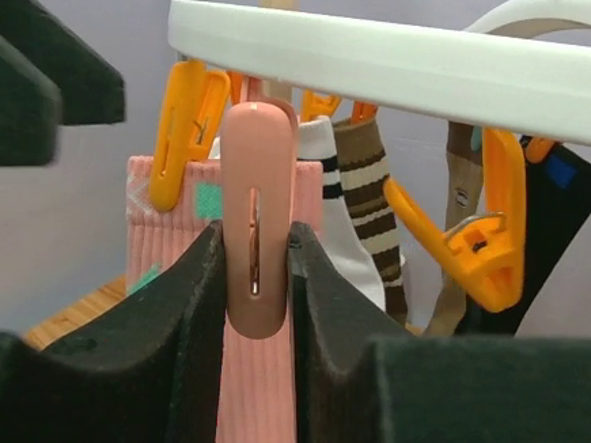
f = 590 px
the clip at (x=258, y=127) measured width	1.5 centimeters.
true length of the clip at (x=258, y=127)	5.6 centimeters.
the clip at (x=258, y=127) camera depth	12.6 centimeters.
